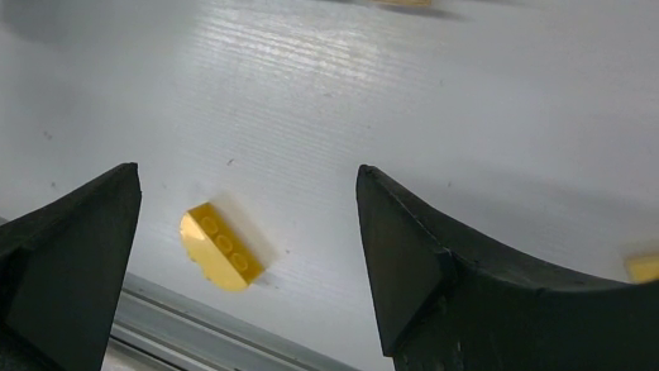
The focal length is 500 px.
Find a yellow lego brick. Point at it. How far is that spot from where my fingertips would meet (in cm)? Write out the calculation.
Where the fingertips would meet: pixel (245, 176), depth ~ 14.9 cm
Yellow lego brick: pixel (227, 262), depth ~ 32.3 cm
Ahead = object depth - fingertip depth = 32.3 - 14.9 = 17.4 cm
Right of the fingertips ~ -1.9 cm
Down from the fingertips ~ 7.8 cm
Distance = sqrt(ahead**2 + right**2 + down**2) = sqrt(17.4**2 + (-1.9)**2 + 7.8**2) = 19.2 cm
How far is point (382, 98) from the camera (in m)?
0.315
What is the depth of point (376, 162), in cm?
31.8
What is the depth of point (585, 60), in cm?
27.7
